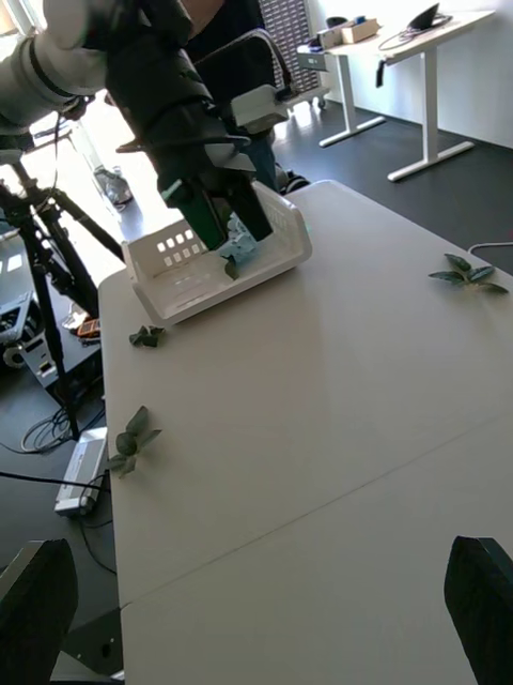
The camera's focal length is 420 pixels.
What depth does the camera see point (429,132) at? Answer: 260 centimetres
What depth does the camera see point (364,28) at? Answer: 267 centimetres
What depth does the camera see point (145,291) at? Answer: 86 centimetres
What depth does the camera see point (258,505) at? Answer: 53 centimetres
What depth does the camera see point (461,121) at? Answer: 279 centimetres
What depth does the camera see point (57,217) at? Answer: 119 centimetres
